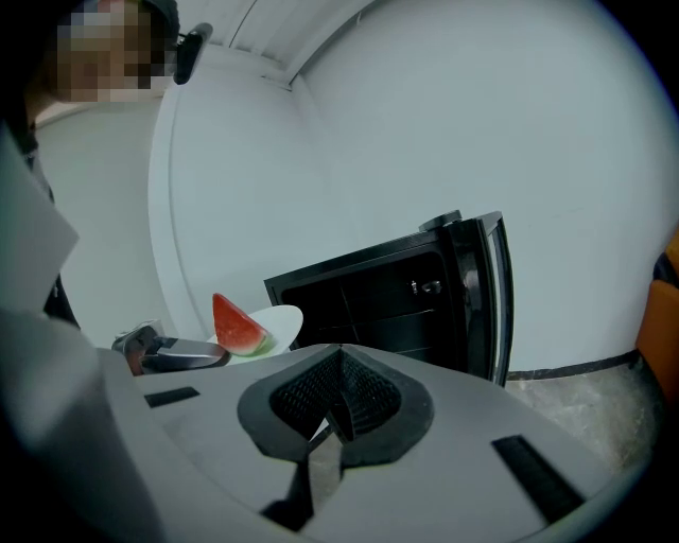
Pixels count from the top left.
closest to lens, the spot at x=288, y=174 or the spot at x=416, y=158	The spot at x=416, y=158
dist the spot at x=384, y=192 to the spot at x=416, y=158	10 in
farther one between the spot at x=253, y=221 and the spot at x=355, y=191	The spot at x=355, y=191
